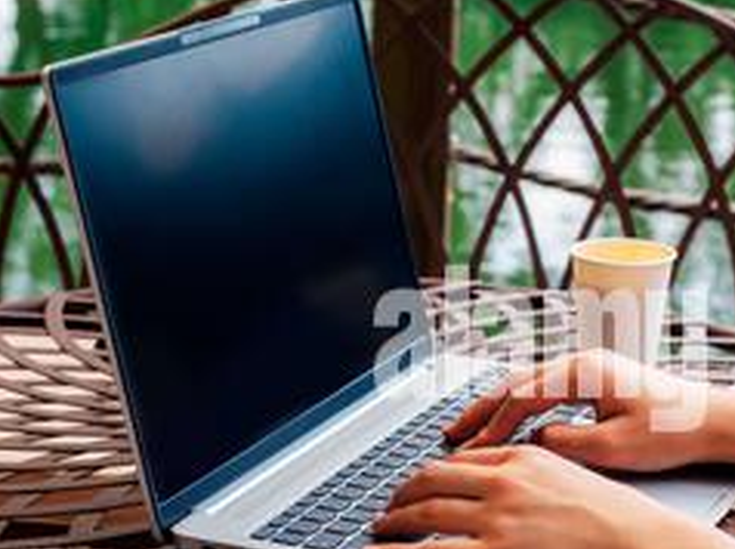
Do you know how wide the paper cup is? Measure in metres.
A gripper closing on the paper cup needs an opening of about 0.08 metres.
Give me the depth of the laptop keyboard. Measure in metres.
The z-distance from the camera to the laptop keyboard is 1.72 metres.
